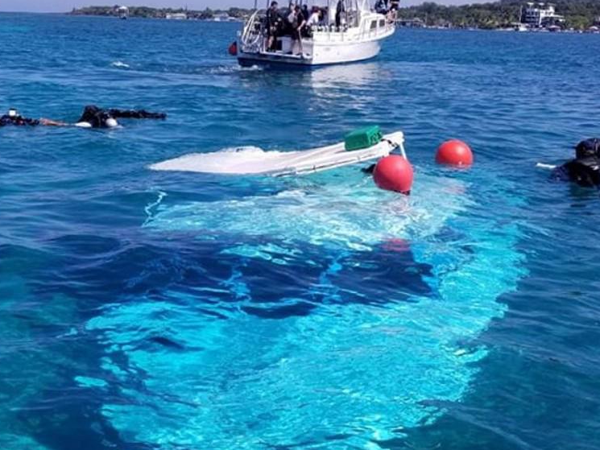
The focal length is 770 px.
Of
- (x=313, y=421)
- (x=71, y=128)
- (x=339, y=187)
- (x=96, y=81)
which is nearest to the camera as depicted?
(x=313, y=421)

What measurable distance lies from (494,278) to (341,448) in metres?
5.14

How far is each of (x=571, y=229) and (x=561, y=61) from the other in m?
57.9

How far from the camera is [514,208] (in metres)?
15.1

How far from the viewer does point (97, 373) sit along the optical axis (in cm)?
805

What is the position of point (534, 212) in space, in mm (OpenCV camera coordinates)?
(4577, -237, 14920)

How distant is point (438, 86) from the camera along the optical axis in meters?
40.6

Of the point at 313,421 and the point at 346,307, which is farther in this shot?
the point at 346,307

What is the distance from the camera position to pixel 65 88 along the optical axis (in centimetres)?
3243

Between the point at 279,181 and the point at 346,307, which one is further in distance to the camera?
the point at 279,181

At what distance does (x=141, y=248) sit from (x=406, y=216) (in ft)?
15.9

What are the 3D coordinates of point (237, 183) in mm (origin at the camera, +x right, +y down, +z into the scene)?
(-1296, -858, 16313)

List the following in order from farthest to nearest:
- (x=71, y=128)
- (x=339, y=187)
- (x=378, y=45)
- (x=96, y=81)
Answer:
(x=378, y=45), (x=96, y=81), (x=71, y=128), (x=339, y=187)

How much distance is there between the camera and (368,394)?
7.76 meters

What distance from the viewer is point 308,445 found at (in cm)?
683

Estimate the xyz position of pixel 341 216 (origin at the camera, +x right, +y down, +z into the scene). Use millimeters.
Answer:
(741, -140, 13584)

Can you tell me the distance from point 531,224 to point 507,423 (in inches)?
294

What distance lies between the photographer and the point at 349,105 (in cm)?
3058

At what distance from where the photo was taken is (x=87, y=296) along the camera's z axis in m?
9.97

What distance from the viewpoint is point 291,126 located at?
2519cm

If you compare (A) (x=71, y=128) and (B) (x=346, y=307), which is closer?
(B) (x=346, y=307)

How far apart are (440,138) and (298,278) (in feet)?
45.6

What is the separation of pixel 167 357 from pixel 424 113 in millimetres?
22373
